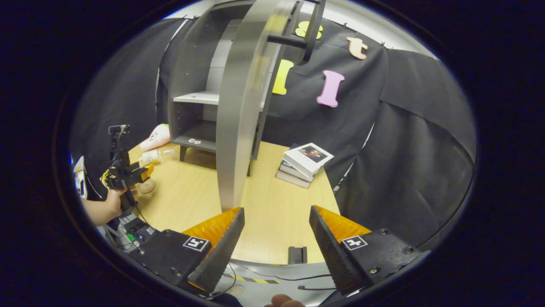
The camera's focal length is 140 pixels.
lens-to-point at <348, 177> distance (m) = 1.044
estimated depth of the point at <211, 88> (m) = 0.491
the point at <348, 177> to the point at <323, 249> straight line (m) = 1.144
